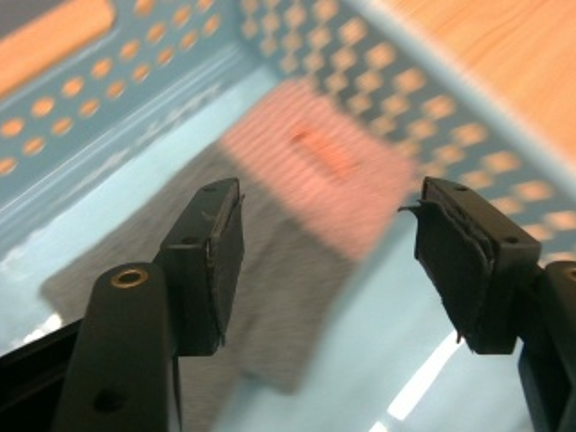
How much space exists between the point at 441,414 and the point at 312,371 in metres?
0.06

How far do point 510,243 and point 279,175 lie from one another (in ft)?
0.37

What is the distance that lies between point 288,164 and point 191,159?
6.2cm

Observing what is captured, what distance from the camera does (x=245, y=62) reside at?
0.23 m

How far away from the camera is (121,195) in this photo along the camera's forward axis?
204 millimetres

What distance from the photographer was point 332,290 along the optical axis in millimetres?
175

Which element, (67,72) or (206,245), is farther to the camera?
(67,72)

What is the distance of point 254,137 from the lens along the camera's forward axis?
0.18 m

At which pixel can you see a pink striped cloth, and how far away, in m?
(319,170), 0.174 m

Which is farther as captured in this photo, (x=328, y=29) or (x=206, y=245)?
(x=328, y=29)

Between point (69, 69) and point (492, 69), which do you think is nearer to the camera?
point (69, 69)

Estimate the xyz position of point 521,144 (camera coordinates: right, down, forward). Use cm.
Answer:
(7.8, -2.4, 12.6)

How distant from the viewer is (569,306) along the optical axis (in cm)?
6.0

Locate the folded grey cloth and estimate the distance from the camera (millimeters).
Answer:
[283,297], 172 millimeters

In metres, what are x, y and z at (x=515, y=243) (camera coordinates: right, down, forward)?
(0.044, 0.005, 0.072)

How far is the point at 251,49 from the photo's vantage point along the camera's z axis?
22.1cm

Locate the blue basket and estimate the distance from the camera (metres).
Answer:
[427, 108], 0.148 metres

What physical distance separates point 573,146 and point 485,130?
0.14 meters

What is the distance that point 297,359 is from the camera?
0.17 meters

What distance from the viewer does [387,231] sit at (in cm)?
20.0
